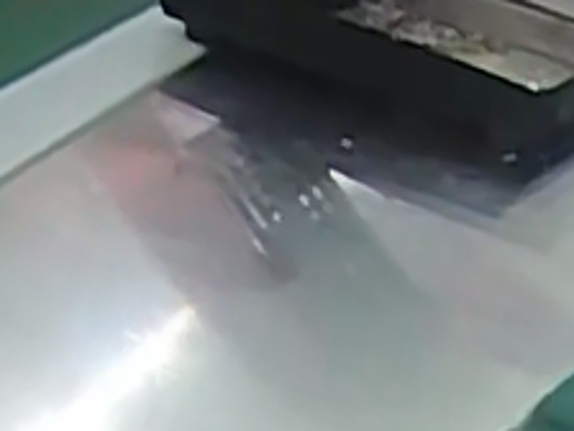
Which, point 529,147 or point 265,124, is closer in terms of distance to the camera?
point 529,147

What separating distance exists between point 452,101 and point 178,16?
0.129 m

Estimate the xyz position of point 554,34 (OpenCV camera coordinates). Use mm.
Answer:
(103, -70, 550)

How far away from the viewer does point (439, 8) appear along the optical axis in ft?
1.876

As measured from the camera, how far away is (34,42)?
2.259 ft

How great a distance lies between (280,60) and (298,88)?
0.013 metres

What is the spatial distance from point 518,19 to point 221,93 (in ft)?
0.393

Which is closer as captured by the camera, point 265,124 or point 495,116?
point 495,116

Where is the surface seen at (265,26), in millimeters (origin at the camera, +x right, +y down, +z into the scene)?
(-8, -71, 549)

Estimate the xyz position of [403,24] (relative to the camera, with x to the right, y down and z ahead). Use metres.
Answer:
(0.045, -0.074, 0.559)

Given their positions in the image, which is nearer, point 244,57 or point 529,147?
point 529,147

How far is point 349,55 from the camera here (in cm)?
52.4

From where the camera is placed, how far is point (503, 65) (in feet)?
1.831

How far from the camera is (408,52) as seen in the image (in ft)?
1.656

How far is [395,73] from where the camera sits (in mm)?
512

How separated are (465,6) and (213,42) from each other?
3.93 inches

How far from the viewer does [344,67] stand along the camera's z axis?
1.732ft

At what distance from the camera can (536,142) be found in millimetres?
487

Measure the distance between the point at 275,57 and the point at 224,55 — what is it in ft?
0.085

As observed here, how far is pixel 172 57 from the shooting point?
0.581 meters

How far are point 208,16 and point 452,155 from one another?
11.9 cm
